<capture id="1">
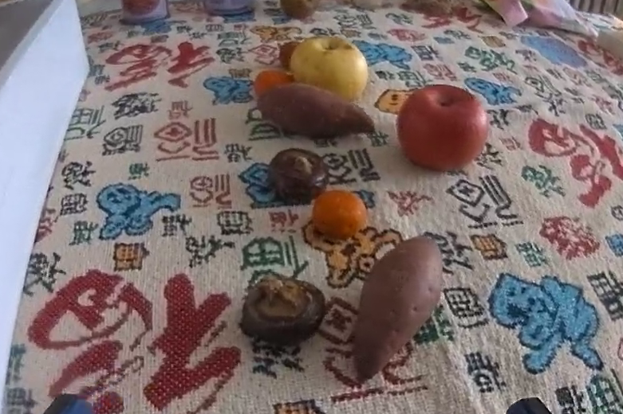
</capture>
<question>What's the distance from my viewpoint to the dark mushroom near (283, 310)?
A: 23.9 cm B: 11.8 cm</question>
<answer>A</answer>
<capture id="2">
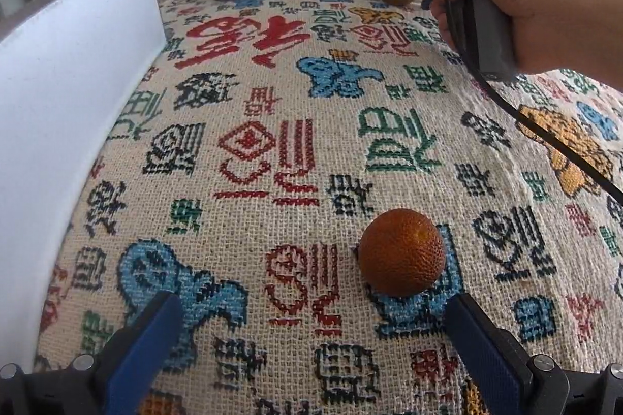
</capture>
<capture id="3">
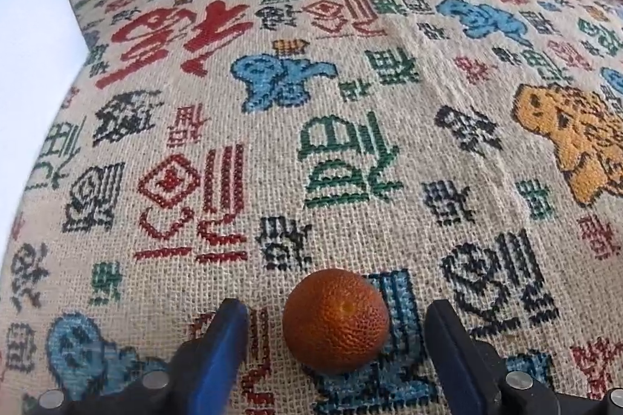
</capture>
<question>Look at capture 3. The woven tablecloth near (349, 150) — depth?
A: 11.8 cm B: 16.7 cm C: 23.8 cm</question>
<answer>B</answer>
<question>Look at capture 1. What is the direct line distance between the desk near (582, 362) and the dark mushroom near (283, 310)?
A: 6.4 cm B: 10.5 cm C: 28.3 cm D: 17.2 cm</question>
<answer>D</answer>
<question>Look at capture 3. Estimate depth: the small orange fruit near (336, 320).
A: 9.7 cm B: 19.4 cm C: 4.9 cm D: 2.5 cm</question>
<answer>A</answer>
